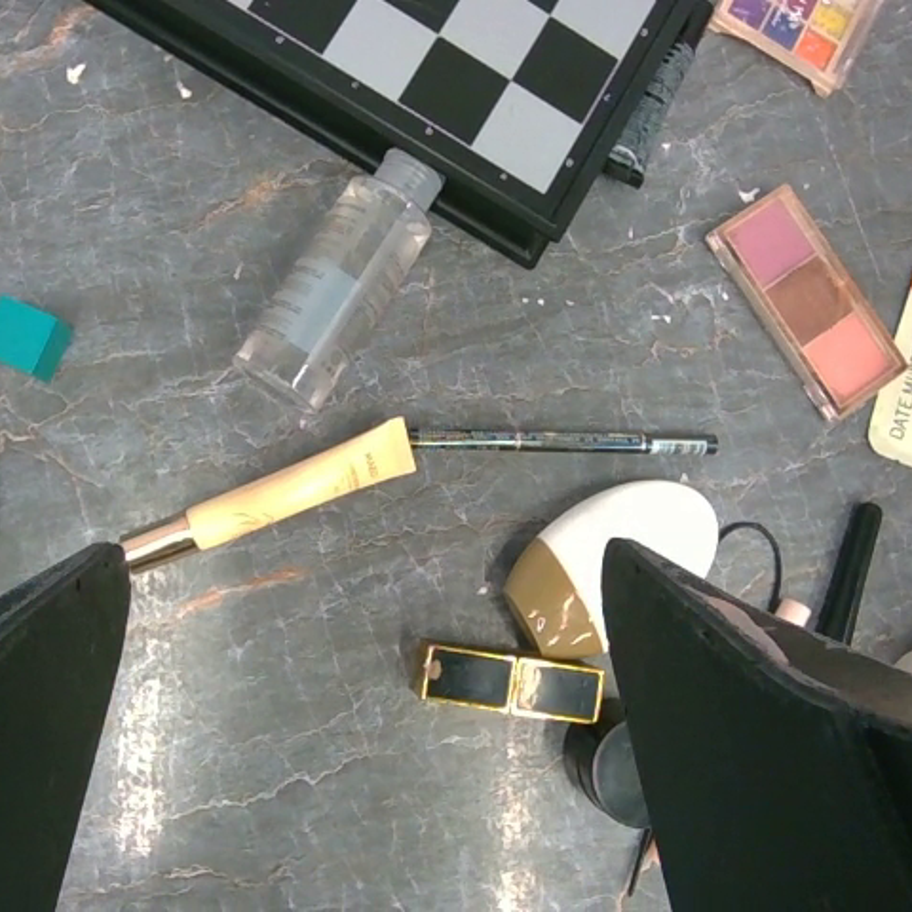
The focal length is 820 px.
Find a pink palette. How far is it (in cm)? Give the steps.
Pixel: (814, 312)
Edges: (745, 209), (871, 397)
Apparent size = sqrt((871 - 745)**2 + (397 - 209)**2) = 226 px
True size ~ 10.5 cm
Distance from the camera = focal length * true size / apparent size = 820 * 10.5 / 226 = 38.1 cm
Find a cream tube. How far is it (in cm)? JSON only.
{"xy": [367, 460], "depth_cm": 34.3}
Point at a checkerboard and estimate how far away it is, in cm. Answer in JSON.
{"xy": [485, 84], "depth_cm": 33.9}
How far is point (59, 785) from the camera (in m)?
0.115
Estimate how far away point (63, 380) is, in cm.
34.6
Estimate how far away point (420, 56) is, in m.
0.337
